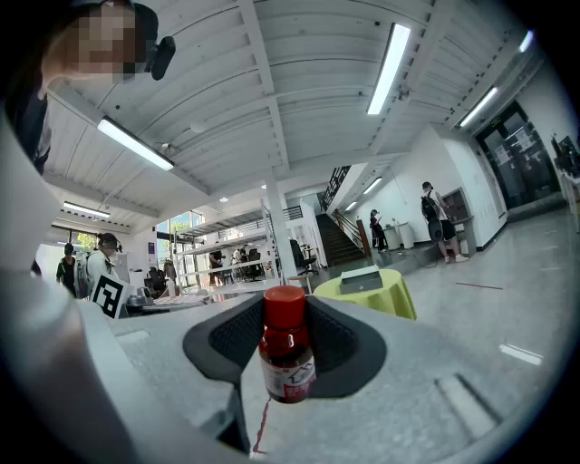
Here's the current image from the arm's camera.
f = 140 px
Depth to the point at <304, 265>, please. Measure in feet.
12.2 ft
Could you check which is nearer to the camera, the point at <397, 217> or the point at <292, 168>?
the point at <292, 168>
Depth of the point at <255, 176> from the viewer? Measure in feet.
9.2 ft
